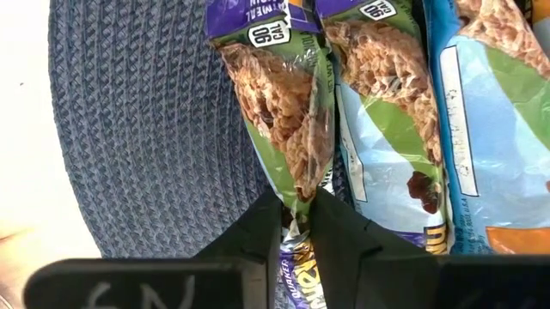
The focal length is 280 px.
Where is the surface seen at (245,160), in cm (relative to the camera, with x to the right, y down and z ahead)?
(-1.1, 0.3, 10.9)

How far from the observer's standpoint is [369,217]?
0.10 meters

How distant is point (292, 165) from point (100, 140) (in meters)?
0.08

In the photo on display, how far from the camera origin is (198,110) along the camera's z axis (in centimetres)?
10.3

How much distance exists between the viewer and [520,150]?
7.8 centimetres

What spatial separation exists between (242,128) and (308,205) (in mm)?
37

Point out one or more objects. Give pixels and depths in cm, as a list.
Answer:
- green-and-purple bar (288, 112): 8.4 cm

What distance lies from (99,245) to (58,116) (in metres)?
0.06

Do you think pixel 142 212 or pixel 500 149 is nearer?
pixel 500 149

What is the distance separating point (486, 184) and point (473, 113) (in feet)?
0.07

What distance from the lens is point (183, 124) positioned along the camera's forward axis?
0.10 meters

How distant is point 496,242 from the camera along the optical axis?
0.282ft

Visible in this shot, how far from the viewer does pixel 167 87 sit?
10.1 centimetres

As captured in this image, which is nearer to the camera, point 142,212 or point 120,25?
point 120,25

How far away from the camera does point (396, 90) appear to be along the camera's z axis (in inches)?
3.23

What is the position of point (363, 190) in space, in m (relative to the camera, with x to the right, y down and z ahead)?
(0.031, 0.013, 0.095)

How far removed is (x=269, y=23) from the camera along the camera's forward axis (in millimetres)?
84
